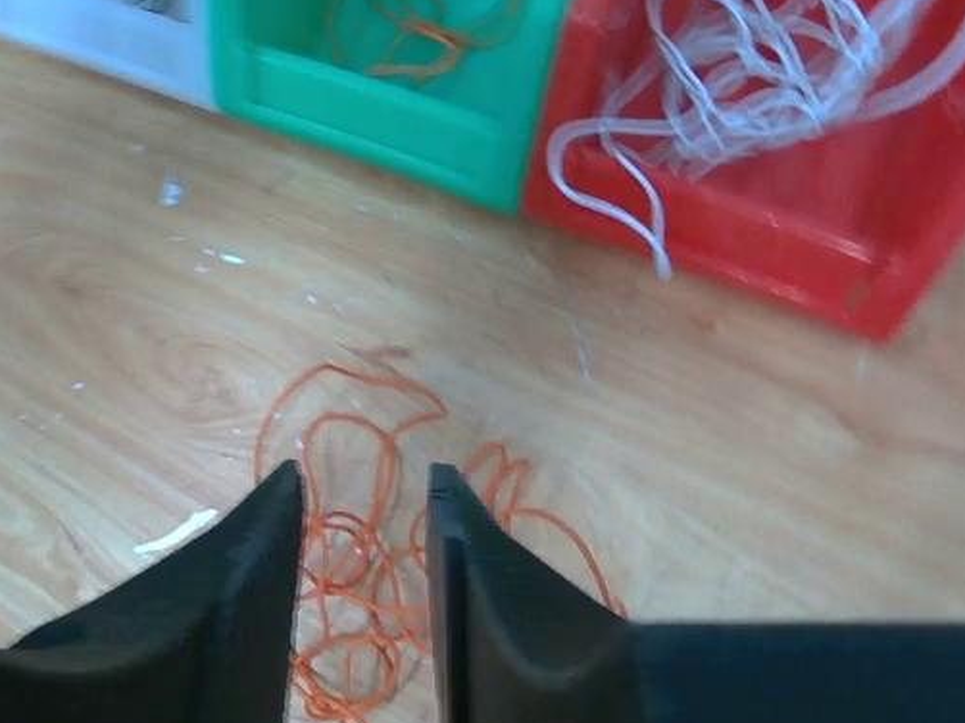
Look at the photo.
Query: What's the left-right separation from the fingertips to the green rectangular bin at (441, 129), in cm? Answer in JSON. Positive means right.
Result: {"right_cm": 1.8}
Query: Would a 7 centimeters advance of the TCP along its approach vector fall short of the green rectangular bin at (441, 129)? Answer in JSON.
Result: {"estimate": true}
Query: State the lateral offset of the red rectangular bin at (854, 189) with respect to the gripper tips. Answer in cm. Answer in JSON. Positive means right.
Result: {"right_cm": 15.9}
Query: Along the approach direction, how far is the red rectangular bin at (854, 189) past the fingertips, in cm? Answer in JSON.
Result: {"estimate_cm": 14.7}
